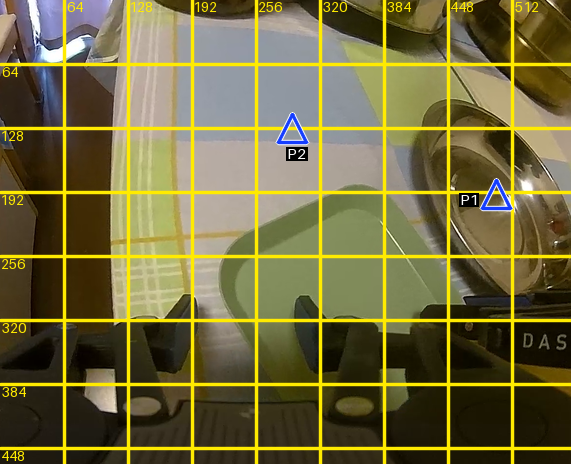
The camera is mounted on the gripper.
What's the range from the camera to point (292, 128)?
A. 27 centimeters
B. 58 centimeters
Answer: A
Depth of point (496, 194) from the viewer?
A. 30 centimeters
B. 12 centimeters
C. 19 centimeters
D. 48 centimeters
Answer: A
